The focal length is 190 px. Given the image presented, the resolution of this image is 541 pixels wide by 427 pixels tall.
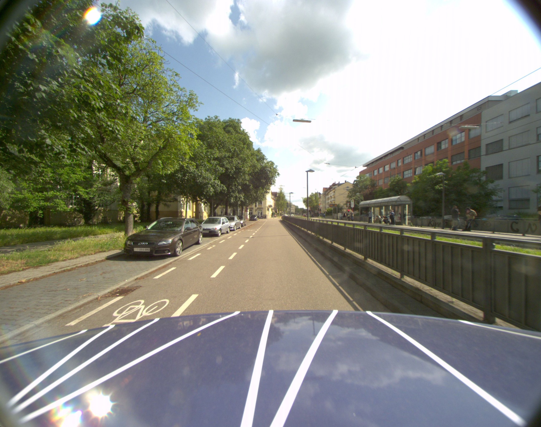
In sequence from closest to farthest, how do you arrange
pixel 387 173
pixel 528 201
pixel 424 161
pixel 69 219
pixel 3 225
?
pixel 3 225 < pixel 69 219 < pixel 528 201 < pixel 424 161 < pixel 387 173

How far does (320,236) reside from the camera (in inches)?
378

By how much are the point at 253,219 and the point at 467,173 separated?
38.5 metres

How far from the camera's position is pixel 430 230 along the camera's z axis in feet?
48.0

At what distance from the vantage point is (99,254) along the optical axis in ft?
24.6

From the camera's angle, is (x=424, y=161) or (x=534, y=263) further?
(x=424, y=161)

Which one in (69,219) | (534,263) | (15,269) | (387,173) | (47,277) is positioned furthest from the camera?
(387,173)

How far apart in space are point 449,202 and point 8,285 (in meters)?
40.4

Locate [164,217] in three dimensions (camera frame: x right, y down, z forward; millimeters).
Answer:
(-22388, 297, 39620)

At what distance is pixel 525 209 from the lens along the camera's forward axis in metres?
29.6

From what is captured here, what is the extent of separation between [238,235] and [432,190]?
31173 millimetres

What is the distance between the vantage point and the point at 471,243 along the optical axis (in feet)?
32.8

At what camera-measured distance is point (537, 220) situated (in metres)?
8.83

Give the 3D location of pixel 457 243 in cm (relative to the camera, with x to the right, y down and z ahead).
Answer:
(1013, 153, 1034)

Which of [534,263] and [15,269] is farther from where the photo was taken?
[534,263]

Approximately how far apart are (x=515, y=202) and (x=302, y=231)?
133ft

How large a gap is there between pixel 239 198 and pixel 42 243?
15.9m

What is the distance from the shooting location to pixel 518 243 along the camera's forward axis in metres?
8.82

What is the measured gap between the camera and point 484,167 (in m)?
35.3

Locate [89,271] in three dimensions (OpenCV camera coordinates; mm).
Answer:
(-5467, 1679, 5699)

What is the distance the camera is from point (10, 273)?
5.20 metres

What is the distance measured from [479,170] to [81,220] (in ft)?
193

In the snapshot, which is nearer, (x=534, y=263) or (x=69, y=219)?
(x=534, y=263)
